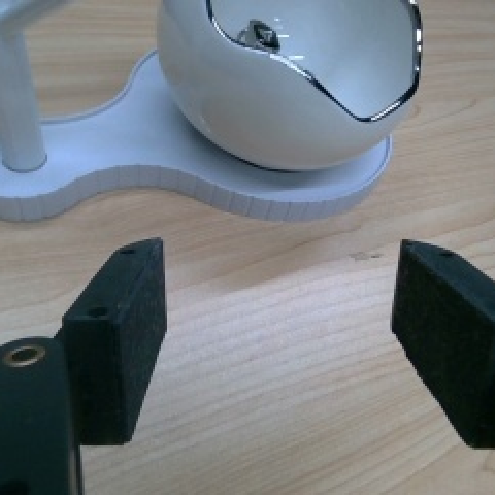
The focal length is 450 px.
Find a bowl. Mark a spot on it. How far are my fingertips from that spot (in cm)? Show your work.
Where the fingertips would meet: pixel (278, 273), depth: about 11.2 cm
Bowl: pixel (295, 93), depth: about 17.6 cm
Ahead = object depth - fingertip depth = 17.6 - 11.2 = 6.4 cm
Right of the fingertips: about 1.3 cm
Down from the fingertips: about -6.7 cm
Straight-line distance = sqrt(ahead^2 + right^2 + down^2) = sqrt(6.4^2 + 1.3^2 + (-6.7)^2) = 9.4 cm
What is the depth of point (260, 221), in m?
0.239
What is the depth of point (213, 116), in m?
0.198
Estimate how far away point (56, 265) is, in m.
0.199
